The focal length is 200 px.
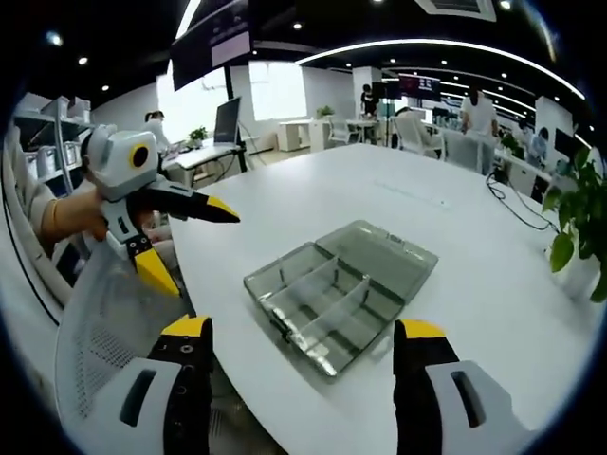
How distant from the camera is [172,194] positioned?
0.191 m

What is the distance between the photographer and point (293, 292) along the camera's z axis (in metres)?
0.223

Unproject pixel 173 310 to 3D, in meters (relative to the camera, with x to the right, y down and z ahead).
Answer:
(-0.191, 0.115, 0.231)

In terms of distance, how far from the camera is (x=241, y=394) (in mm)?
151

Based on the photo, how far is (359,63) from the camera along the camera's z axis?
390.3 centimetres

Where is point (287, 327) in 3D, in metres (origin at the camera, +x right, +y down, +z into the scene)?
(-0.016, 0.093, 0.179)

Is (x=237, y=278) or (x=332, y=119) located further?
(x=332, y=119)

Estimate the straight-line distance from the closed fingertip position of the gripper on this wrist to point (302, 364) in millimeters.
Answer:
101

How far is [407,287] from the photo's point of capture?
22.0 cm

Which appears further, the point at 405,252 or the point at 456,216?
the point at 456,216

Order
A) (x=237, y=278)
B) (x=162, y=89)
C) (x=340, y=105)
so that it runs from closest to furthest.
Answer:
(x=237, y=278), (x=162, y=89), (x=340, y=105)

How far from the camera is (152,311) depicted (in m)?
0.193

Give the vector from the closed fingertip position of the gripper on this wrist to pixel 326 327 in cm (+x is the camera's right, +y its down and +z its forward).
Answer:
(2.1, 4.5, 7.9)

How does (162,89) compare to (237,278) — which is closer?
(237,278)

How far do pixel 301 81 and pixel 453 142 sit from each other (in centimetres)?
478.3

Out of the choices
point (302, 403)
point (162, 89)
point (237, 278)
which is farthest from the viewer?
point (162, 89)

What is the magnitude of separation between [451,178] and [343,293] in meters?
0.700

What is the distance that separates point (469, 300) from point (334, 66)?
21.559 ft

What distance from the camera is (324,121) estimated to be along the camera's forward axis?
10.950 ft

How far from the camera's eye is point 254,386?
0.161 metres

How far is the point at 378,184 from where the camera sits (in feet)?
1.900

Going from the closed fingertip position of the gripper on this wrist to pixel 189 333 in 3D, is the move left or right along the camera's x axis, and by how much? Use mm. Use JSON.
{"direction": "left", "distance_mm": 85}

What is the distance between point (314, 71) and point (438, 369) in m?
6.309

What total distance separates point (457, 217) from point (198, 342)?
541 mm

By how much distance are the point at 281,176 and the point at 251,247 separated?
411 mm

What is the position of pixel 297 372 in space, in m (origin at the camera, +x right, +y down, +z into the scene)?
(-0.007, 0.150, 0.176)

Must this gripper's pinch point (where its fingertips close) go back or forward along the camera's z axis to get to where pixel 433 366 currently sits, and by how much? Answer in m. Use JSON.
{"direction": "back", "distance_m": 0.052}
